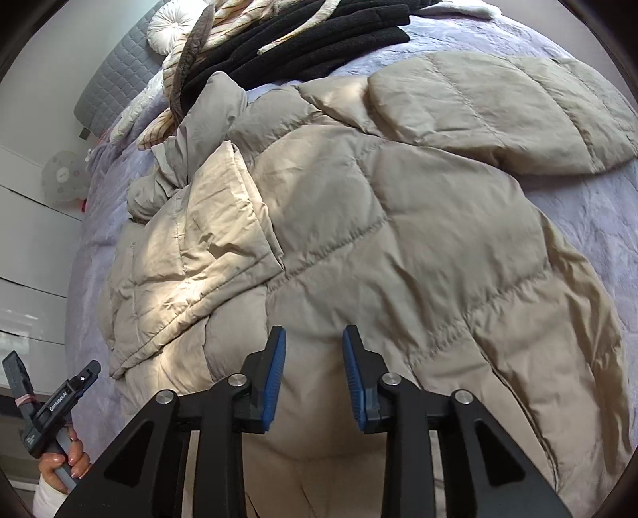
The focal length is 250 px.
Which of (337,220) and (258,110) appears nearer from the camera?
(337,220)

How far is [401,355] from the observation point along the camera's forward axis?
0.111 metres

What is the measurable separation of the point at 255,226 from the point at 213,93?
171 mm

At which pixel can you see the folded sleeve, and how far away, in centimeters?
[207,238], 18.0 centimeters

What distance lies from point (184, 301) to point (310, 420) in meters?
0.142

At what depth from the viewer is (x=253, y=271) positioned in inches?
6.50

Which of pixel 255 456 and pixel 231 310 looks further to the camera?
pixel 231 310

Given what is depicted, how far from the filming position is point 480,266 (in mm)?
101

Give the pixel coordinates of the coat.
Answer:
[379,222]

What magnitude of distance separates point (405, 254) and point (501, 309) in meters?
0.059

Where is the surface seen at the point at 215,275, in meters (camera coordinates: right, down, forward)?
(-0.075, 0.003, 0.175)

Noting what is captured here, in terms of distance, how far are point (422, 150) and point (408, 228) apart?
5.5cm

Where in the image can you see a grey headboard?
(120, 63)

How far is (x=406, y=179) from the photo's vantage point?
131 mm

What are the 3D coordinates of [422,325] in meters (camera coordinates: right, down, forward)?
(0.052, 0.026, 0.109)

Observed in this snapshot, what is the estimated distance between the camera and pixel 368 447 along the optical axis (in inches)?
3.81

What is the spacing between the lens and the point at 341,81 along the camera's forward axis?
7.05 inches

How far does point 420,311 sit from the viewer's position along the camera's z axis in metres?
0.111

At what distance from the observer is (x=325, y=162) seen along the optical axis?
16.2 centimetres

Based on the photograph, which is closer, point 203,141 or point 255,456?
point 255,456
